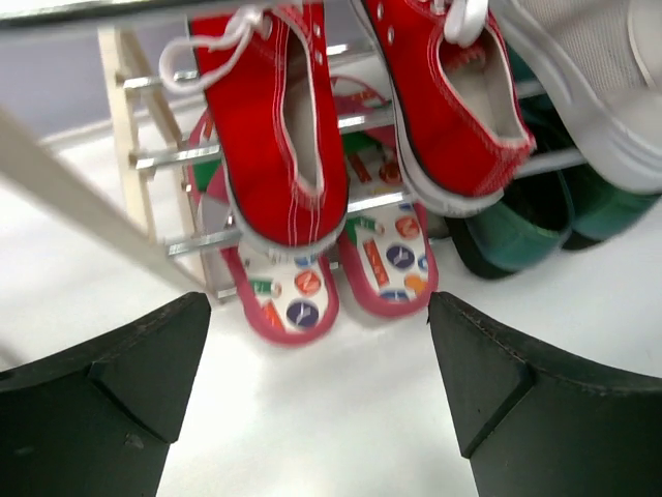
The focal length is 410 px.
**Output the position of the red sneaker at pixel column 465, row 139 minus the position of the fingertips, along camera axes x right, y down, z forward, in mm.**
(69, -71, 44)

**What are the components, in mm, of the vector that starts at the fingertips and ends at the sole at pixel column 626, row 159? Use camera axes x right, y down, z forward.**
(184, -74, 95)

